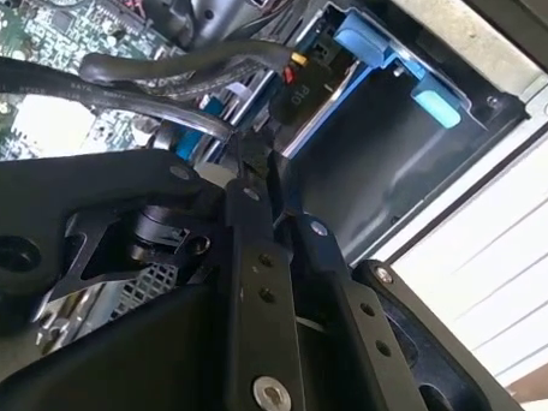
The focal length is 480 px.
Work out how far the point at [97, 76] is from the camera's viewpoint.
14.5 cm or so.
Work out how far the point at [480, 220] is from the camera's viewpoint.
35.9 cm or so.
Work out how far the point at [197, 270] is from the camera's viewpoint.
10.3 cm or so.
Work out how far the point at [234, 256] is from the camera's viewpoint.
8.9 cm or so.
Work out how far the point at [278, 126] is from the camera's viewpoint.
16.4 cm or so.
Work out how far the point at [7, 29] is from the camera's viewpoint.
28.1 cm or so.
